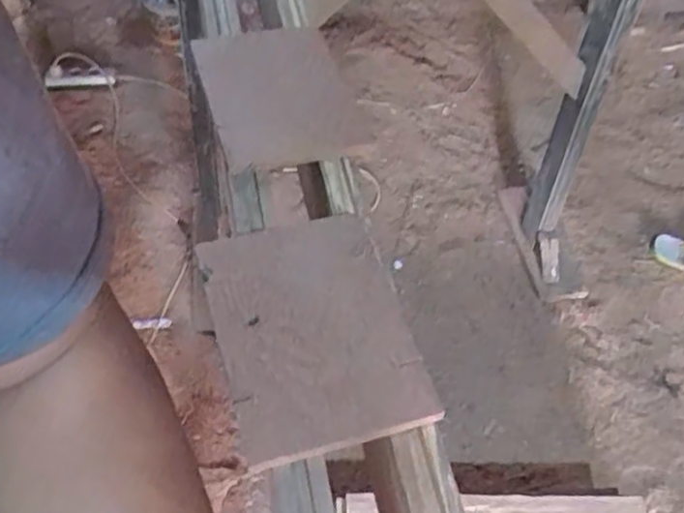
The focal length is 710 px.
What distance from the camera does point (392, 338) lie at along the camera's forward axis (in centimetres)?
50.4

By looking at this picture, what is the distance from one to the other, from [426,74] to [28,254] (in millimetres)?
1809

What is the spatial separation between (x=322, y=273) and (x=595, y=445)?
103.7 cm

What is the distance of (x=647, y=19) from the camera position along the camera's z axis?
1830mm

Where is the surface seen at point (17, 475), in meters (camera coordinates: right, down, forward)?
(-0.139, 0.094, 0.304)

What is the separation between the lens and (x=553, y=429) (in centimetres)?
140.9

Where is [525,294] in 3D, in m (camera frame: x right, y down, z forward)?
(0.397, 0.083, 1.556)

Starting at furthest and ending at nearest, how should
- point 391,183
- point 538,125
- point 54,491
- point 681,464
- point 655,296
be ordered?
point 538,125
point 391,183
point 655,296
point 681,464
point 54,491

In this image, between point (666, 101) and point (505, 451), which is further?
point (666, 101)

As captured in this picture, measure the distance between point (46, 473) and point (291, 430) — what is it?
0.176 metres

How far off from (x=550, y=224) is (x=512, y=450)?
1.572 feet

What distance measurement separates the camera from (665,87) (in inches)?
71.84

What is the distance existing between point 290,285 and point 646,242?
129.6cm

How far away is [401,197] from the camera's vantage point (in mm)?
1698

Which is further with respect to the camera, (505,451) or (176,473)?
(505,451)

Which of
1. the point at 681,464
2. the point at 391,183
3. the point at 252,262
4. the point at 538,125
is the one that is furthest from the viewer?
the point at 538,125

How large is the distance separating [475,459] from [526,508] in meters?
0.267

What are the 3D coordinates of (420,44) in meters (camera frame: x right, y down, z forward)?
(0.218, -0.591, 1.994)

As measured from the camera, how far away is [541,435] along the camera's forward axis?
55.47 inches

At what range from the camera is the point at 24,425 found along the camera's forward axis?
0.308 m

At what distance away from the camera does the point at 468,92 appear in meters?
1.822

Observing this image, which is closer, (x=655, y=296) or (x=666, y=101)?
(x=655, y=296)

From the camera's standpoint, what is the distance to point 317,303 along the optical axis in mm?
521
